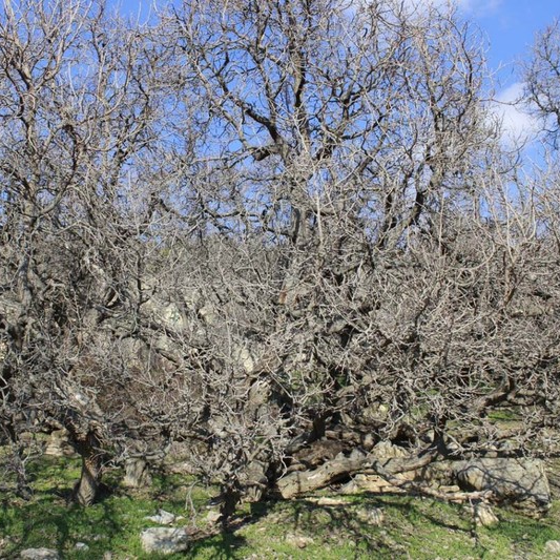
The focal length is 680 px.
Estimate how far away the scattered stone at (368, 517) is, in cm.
848.4
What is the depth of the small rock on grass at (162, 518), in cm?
825.0
